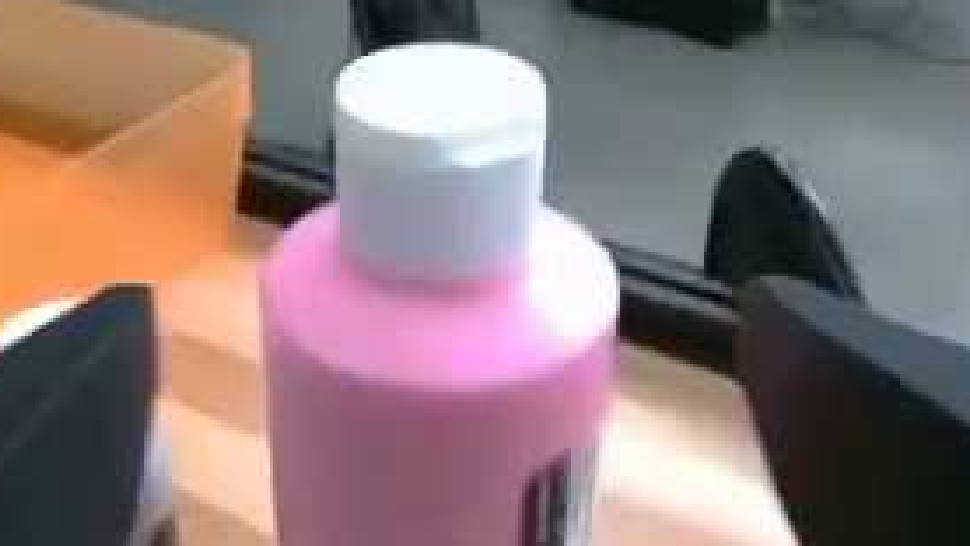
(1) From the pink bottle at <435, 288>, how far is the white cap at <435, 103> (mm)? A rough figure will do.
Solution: roughly 23 mm
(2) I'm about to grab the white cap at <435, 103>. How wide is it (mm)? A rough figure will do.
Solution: roughly 25 mm
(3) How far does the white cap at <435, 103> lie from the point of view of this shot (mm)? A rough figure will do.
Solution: roughly 141 mm
